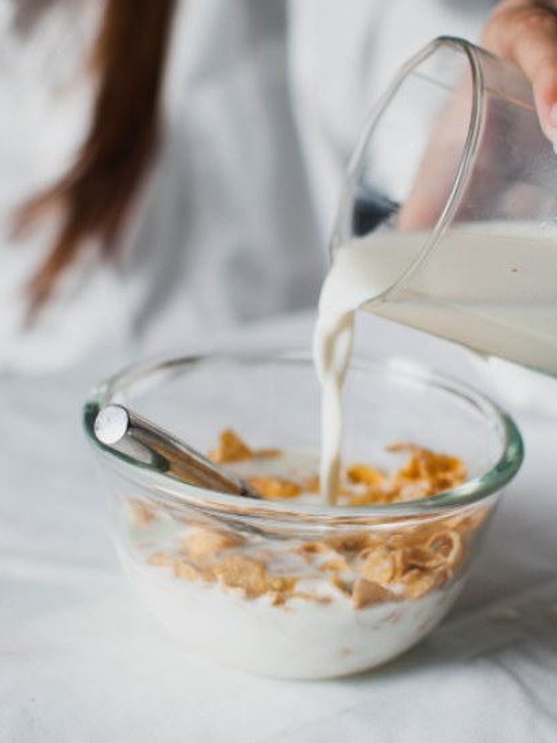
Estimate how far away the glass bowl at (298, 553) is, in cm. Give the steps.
Opposite edges: (85, 435), (522, 438)
Real span across the view ≈ 17.3 cm
Span in pixels = √((522 − 85)² + (438 − 435)²) = 437 px
Focal length ≈ 1130 px
Depth = focal length × real span ÷ span in pixels = 1130 × 17.3 ÷ 437 = 44.7 cm
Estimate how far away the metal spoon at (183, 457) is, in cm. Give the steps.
Opposite edges: (102, 407), (252, 497)
Real span across the view ≈ 7.1 cm
Span in pixels = √((252 − 102)² + (497 − 407)²) = 175 px
Depth = focal length × real span ÷ span in pixels = 1130 × 7.1 ÷ 175 = 45.8 cm
